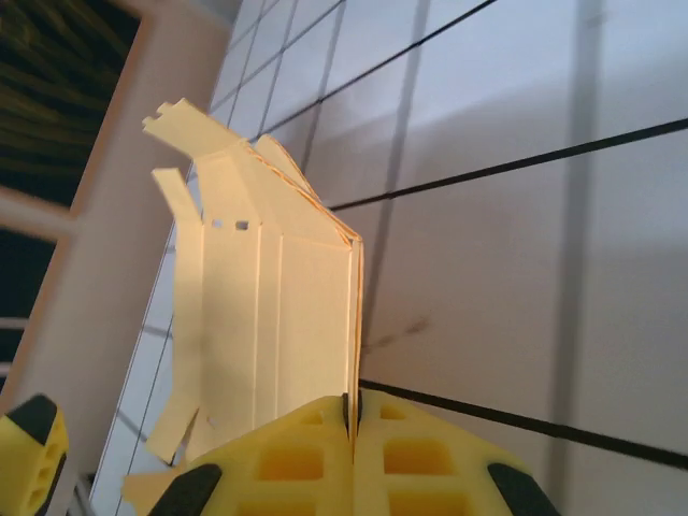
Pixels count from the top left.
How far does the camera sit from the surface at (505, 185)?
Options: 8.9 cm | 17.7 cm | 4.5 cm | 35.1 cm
17.7 cm

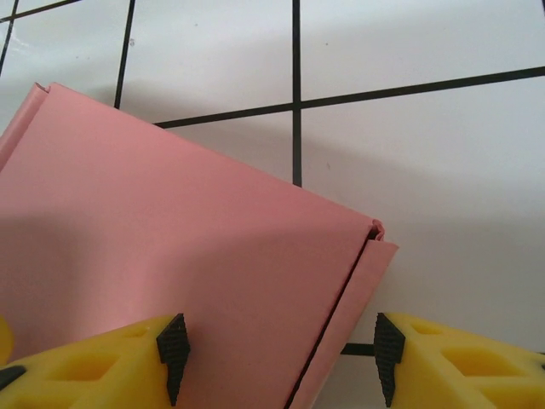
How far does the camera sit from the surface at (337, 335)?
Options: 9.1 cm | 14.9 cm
9.1 cm

